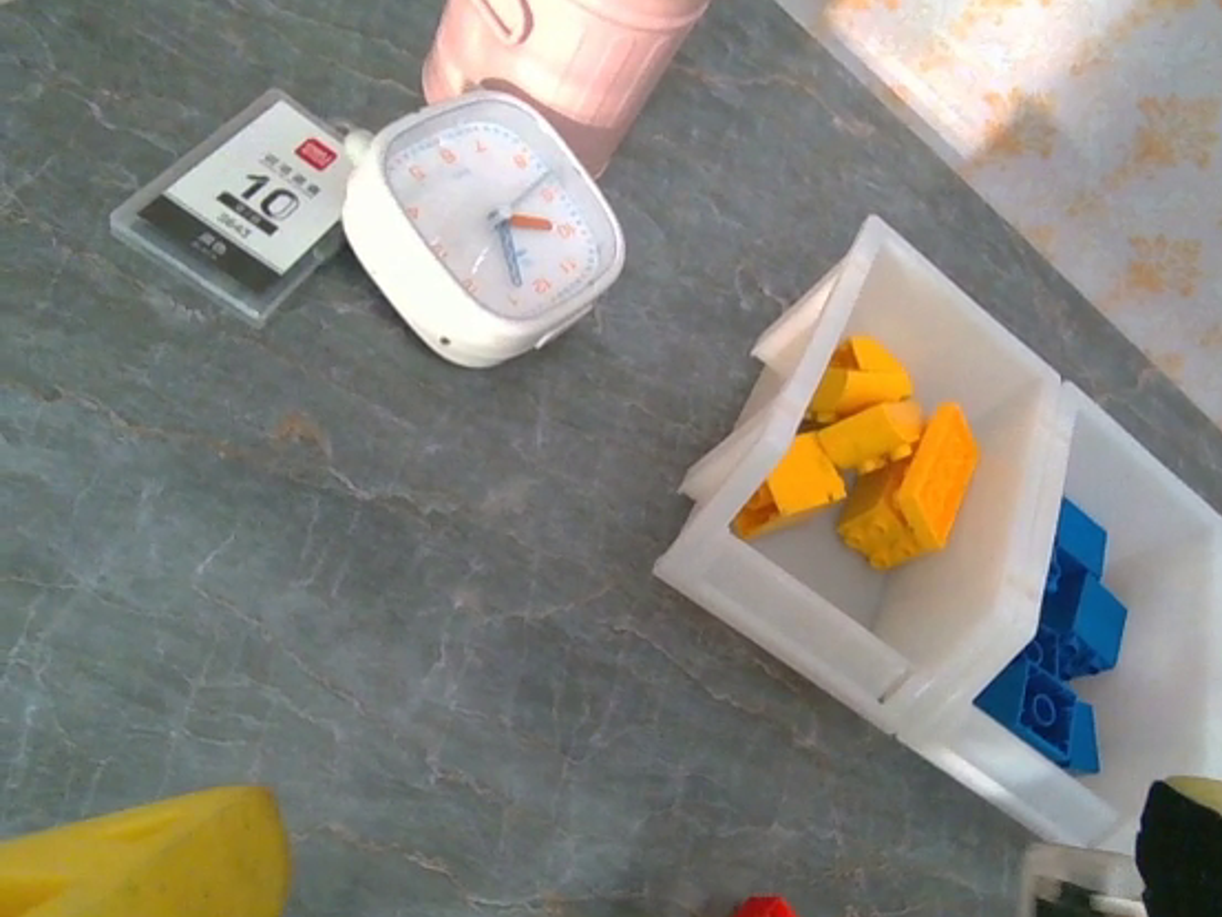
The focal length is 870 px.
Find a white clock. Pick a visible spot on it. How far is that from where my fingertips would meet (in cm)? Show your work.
Where the fingertips would meet: at (707, 827), depth ≈ 9.4 cm
White clock: at (482, 230), depth ≈ 32.4 cm
Ahead = object depth - fingertip depth = 32.4 - 9.4 = 23.0 cm
Right of the fingertips ≈ -8.1 cm
Down from the fingertips ≈ -13.7 cm
Total distance = √(ahead² + right² + down²) = √(23.0² + (-8.1)² + (-13.7)²) = 28.0 cm
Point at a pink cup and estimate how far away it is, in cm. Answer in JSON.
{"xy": [575, 43], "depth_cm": 32.3}
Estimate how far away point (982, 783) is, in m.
0.352
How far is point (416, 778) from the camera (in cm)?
27.7
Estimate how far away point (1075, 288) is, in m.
0.605
